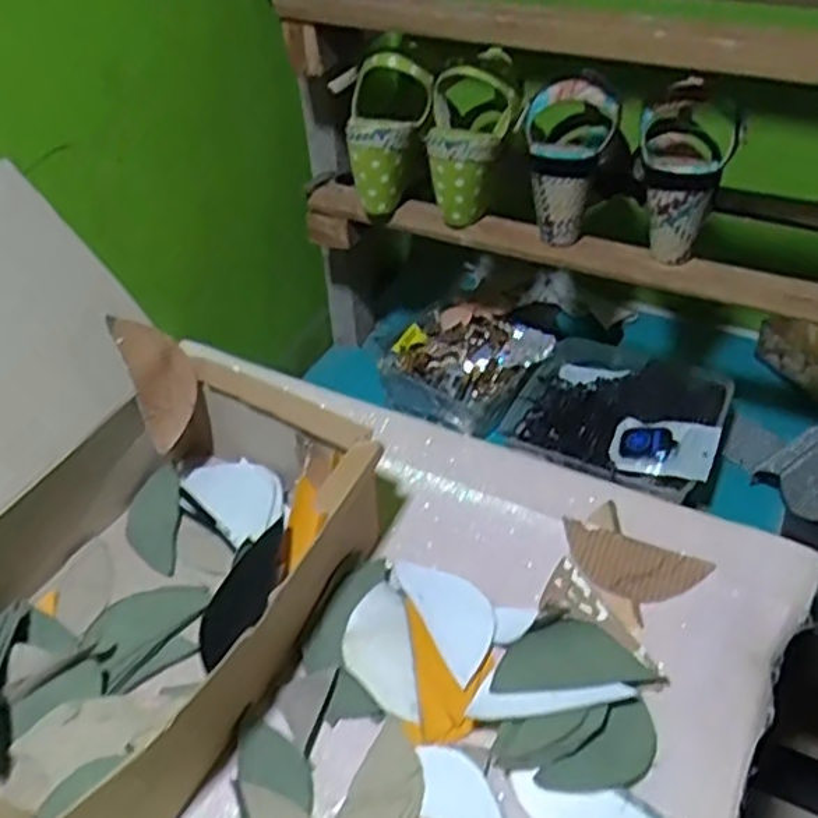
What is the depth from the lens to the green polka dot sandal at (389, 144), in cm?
78.4
